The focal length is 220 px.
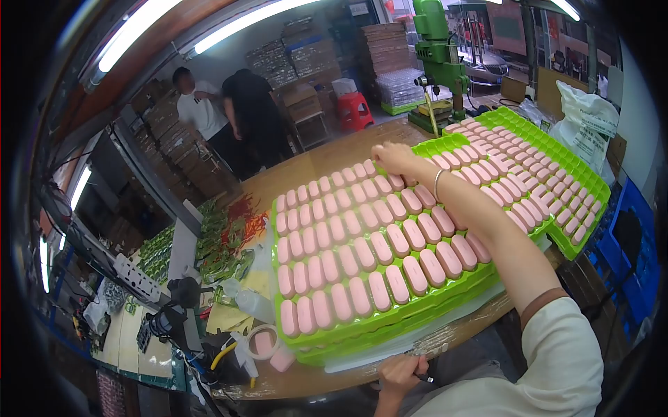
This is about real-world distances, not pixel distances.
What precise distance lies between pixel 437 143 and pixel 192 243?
3.014 feet

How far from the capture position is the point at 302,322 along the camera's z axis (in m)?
0.305

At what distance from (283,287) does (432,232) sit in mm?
279

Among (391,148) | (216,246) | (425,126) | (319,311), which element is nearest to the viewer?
(319,311)

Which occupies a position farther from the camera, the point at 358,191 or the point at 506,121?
the point at 506,121

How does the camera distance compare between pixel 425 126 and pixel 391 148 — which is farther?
pixel 425 126

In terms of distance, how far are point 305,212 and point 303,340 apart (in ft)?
0.892

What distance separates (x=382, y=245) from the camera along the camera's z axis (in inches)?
13.99

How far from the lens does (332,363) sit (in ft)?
1.084

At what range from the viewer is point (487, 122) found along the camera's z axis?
0.606 metres

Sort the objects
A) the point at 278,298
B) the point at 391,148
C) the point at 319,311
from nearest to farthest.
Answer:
1. the point at 319,311
2. the point at 278,298
3. the point at 391,148

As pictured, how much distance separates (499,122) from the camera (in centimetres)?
59.7

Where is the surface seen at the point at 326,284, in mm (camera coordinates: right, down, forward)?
(-31, 118, 348)

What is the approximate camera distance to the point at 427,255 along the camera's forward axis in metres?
0.318

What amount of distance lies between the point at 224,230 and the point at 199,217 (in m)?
0.181

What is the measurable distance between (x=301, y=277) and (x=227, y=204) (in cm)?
66.3

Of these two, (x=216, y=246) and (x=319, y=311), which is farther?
(x=216, y=246)

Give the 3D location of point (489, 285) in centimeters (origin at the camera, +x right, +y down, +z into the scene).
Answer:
(26.6, 13.0, 31.2)

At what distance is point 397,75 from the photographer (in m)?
2.486

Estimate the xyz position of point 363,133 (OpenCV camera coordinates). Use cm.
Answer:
(8.5, -37.2, 93.2)

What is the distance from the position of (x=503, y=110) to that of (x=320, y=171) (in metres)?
0.816

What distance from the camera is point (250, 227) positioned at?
695 mm

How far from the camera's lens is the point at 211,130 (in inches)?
75.63
